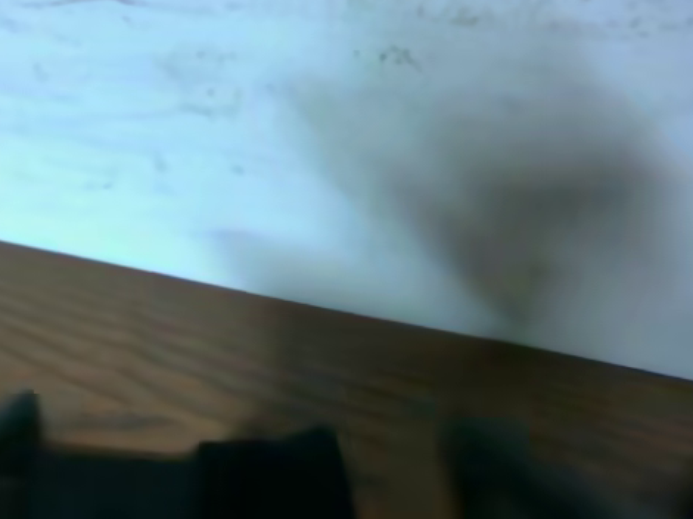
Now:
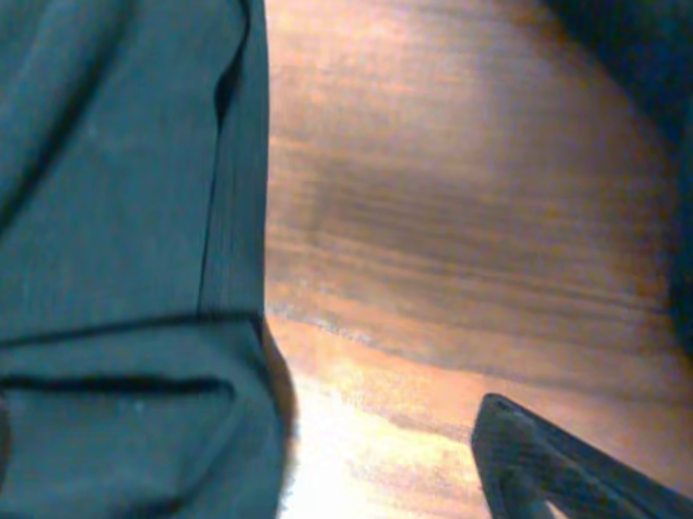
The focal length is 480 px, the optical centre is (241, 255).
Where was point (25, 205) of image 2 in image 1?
out of view
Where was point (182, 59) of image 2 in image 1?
out of view
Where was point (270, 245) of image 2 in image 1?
out of view
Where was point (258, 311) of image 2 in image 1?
out of view
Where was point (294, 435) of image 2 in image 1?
out of view
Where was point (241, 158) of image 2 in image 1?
out of view
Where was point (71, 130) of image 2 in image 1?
out of view
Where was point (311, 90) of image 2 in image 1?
out of view
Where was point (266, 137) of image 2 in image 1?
out of view
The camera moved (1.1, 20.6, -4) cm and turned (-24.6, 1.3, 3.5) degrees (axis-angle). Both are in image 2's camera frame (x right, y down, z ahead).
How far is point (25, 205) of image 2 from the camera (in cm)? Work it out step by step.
In image 1: out of view, so can't triangulate
Estimated depth ≈ 22.1 cm
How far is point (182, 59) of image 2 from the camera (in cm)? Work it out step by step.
In image 1: out of view, so can't triangulate
Estimated depth ≈ 22.2 cm
